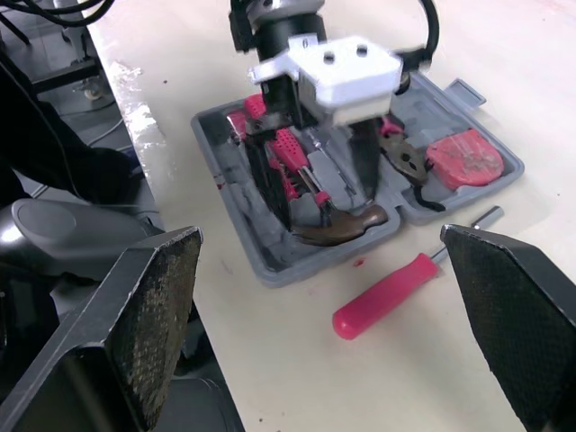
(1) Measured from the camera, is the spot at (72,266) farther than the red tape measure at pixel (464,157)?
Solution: yep
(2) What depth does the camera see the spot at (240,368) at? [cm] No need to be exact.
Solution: About 23cm.
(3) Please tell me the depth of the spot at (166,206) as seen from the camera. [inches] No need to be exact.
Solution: Estimated at 12in.
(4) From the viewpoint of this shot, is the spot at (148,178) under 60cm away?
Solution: yep
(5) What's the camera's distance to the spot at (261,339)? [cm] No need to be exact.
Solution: It's about 24cm away.
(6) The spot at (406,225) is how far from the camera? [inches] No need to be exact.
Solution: I'd estimate 11in.
